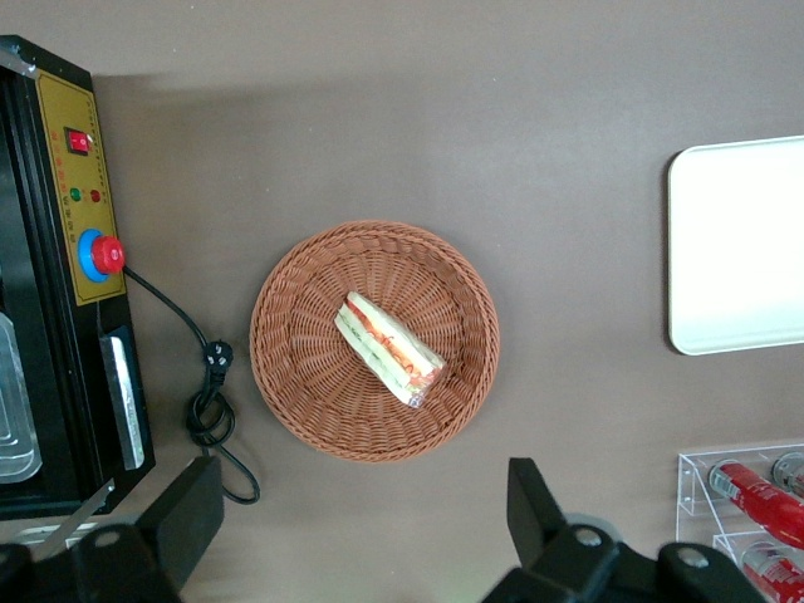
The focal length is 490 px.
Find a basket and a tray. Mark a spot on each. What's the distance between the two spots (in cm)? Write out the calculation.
Basket: pixel (295, 390), depth: about 60.7 cm
Tray: pixel (741, 245), depth: about 62.3 cm
Offset in the image plane: about 59.8 cm
Depth offset = 62.3 - 60.7 = 1.6 cm
Total distance = sqrt(offset in the image plane^2 + depth offset^2) = sqrt(59.8^2 + 1.6^2) = 59.8 cm
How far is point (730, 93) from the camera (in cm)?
59.0
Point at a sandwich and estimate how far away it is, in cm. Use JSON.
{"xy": [390, 348], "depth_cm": 52.6}
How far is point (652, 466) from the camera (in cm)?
67.7
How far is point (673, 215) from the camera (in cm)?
61.1
